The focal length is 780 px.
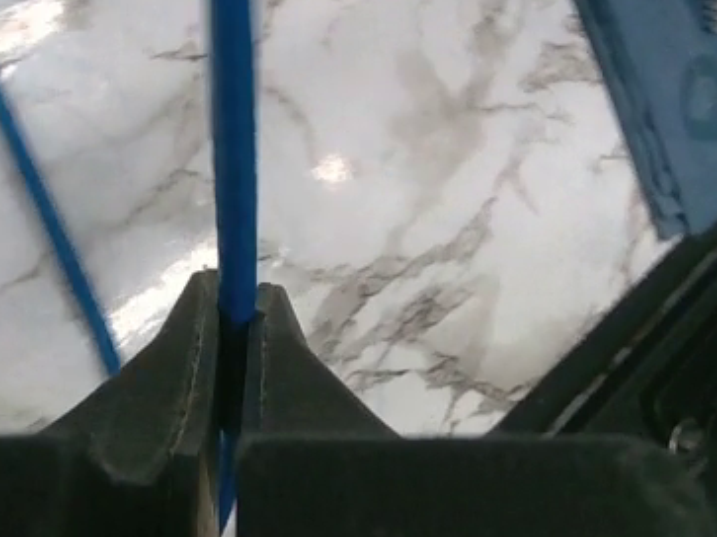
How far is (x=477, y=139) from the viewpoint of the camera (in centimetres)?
32.3

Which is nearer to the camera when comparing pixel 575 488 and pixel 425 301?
pixel 575 488

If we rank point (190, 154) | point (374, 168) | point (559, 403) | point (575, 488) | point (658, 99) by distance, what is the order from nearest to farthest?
1. point (575, 488)
2. point (190, 154)
3. point (374, 168)
4. point (559, 403)
5. point (658, 99)

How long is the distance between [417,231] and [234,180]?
21.1cm

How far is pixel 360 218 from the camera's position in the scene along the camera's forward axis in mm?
291

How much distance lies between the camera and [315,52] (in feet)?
0.905

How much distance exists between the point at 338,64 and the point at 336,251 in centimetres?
6.9

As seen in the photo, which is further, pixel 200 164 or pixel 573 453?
pixel 200 164

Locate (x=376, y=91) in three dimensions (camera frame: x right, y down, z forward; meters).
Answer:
(0.007, -0.068, 0.293)

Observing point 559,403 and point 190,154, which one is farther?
point 559,403

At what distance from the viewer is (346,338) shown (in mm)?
289

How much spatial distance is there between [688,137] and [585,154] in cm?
7.0

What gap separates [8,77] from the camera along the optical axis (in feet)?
0.706

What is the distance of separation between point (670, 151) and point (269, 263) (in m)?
0.225

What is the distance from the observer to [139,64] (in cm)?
23.8

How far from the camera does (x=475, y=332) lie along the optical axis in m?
0.326

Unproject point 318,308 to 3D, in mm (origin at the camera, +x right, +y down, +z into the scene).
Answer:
(-15, 14, 282)

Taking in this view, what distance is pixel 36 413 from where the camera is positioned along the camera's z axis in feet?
0.742

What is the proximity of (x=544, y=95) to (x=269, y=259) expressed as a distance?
0.507 feet

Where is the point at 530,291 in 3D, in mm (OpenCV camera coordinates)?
(73, 9, 344)

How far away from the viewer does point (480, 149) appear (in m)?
0.324

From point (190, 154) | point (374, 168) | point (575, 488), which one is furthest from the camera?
point (374, 168)

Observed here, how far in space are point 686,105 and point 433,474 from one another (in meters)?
0.398
